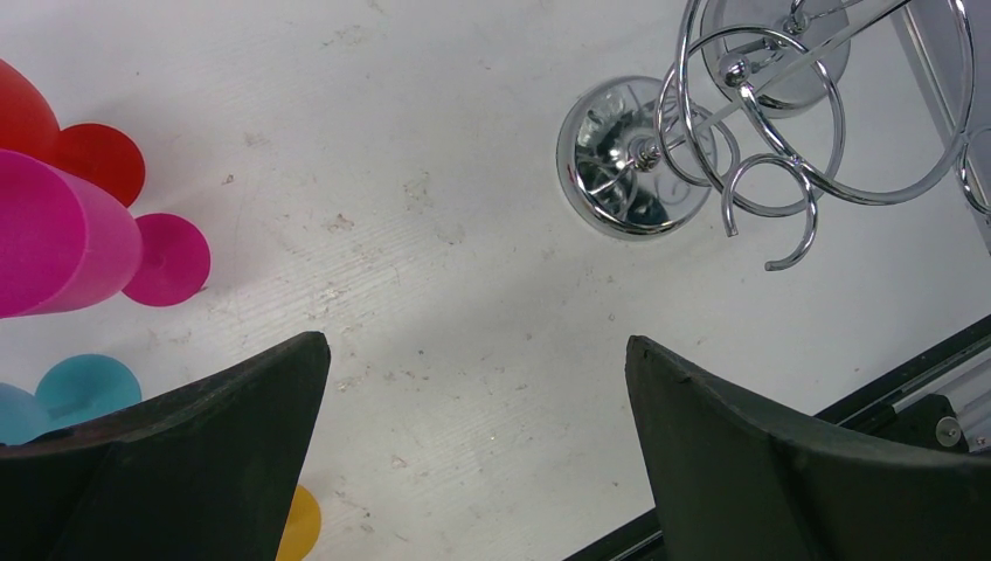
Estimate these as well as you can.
fingers to the pink cup at pixel (x=77, y=254) forward along the tool axis ... 3.2 inches
hand lateral shift for the pink cup at pixel (x=77, y=254) ... left: 7.8 inches
